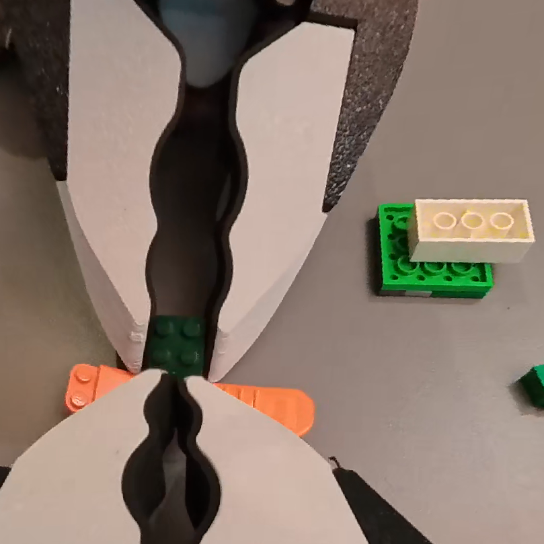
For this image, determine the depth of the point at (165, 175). 8.5 in from the camera.
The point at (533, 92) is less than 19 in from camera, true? Yes.
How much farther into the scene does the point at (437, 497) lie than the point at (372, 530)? The gap is 2.7 in.
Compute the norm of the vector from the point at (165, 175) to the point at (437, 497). I get 5.7 in.
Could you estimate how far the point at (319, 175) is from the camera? I'd estimate 6.0 in.
